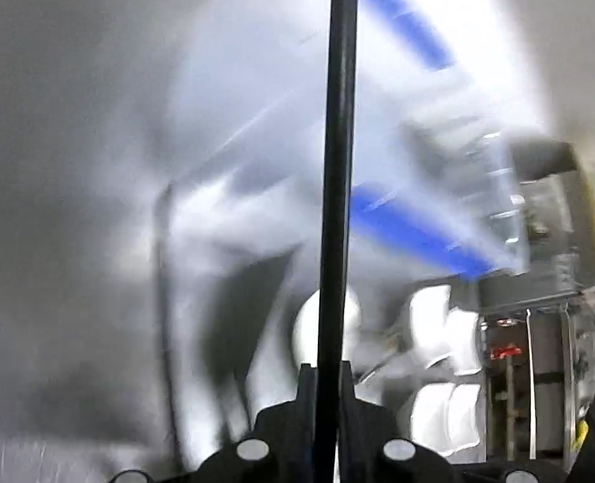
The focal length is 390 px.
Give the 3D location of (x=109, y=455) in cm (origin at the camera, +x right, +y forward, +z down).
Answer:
(-11.0, 17.9, 11.7)

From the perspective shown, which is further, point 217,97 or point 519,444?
point 519,444

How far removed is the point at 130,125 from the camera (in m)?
0.249

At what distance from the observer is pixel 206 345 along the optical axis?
0.822ft

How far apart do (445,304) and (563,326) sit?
1.964 metres

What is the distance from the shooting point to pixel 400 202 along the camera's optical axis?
0.232 meters

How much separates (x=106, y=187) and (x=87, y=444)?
0.154 m

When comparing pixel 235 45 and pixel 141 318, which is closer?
pixel 141 318

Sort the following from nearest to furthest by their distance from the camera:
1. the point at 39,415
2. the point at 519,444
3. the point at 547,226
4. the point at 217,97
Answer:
the point at 39,415 < the point at 217,97 < the point at 547,226 < the point at 519,444

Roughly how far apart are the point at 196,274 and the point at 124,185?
7.8cm

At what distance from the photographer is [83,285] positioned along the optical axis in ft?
0.662

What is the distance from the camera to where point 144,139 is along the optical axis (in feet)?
0.841

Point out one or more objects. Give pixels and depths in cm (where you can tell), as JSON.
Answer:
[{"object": "thin black chopstick", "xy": [340, 92]}, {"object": "metal rack", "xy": [529, 380], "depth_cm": 189.4}]

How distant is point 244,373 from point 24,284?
16.0 cm

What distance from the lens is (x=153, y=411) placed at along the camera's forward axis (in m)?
0.209

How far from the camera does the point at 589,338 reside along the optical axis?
201.7cm

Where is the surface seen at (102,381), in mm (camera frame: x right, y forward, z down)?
(-112, 193, 76)

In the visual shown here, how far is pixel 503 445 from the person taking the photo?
190.2cm
